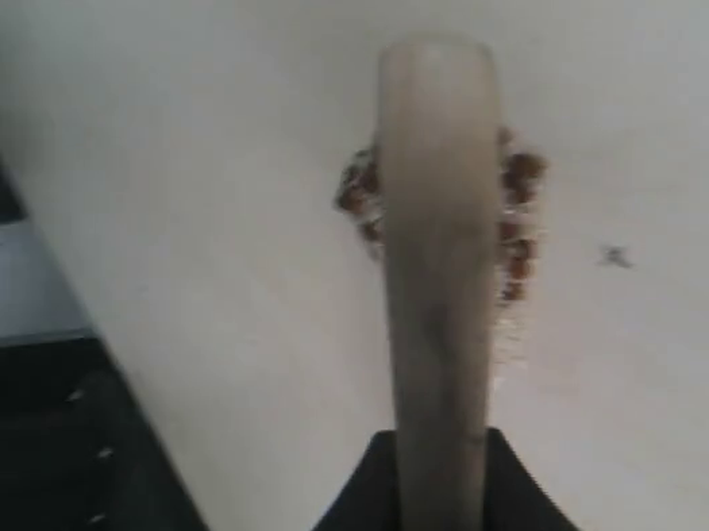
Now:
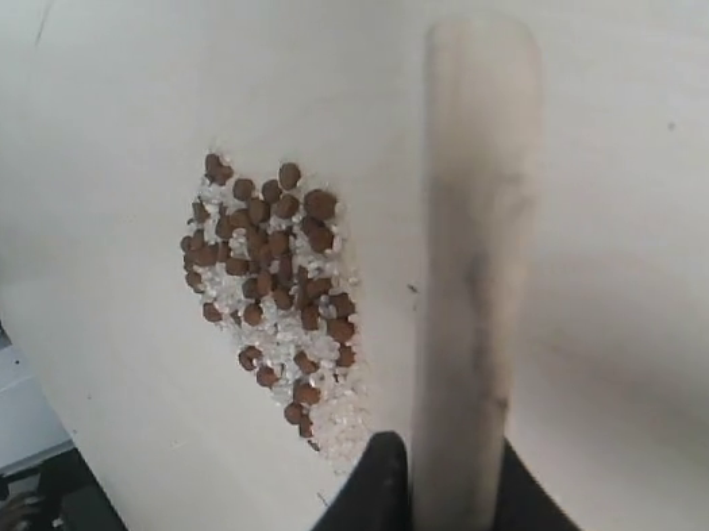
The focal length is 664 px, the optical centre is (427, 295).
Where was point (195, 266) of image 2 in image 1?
[356, 192]
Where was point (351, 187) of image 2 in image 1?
[573, 159]
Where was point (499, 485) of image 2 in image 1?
on the gripper
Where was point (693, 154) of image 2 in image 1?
out of view
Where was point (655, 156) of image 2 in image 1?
out of view
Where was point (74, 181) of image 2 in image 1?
[220, 89]
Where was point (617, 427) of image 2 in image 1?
out of view
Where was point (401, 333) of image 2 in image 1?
[581, 283]
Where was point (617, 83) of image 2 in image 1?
out of view
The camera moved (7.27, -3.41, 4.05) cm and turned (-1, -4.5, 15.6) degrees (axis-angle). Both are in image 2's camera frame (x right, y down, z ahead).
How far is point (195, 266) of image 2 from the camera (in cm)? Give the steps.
Same point in image 1: (356, 192)
Lens distortion: small
Without the rotation = (356, 192) rotated by (1, 4.5, -15.6) degrees = (381, 197)
Shift in x = 381 - 195 = 186 px
Pixels from centre = 381 - 427 = -46 px
Depth = (focal length × move right - pixels from centre × move ahead) / shift = (664 × 7.27 - (-46) × 4.05) / 186 = (4827.28 - (-186.3)) / 186 = 5013.58 / 186 = 27.0 cm
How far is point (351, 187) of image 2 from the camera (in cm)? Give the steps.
Same point in image 1: (573, 159)
Lens distortion: small
Without the rotation = (573, 159) rotated by (1, 4.5, -15.6) degrees = (584, 102)
Shift in x = 584 - 351 = 233 px
Pixels from centre = 584 - 427 = 157 px
Depth = (focal length × move right - pixels from centre × move ahead) / shift = (664 × 7.27 - 157 × 4.05) / 233 = (4827.28 - 635.85) / 233 = 4191.43 / 233 = 18.0 cm
